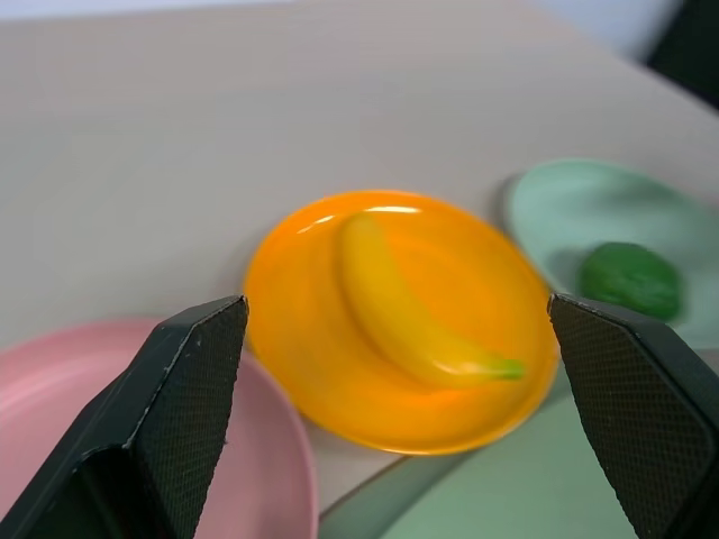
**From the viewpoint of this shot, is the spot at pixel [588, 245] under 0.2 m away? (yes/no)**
no

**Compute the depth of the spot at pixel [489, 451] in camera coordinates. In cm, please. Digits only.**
22.7

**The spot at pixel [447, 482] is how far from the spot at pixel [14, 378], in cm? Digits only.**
22.0

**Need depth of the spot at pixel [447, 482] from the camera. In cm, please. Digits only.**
21.6

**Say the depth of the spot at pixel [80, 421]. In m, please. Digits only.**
0.061

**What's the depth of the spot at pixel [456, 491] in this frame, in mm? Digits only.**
214

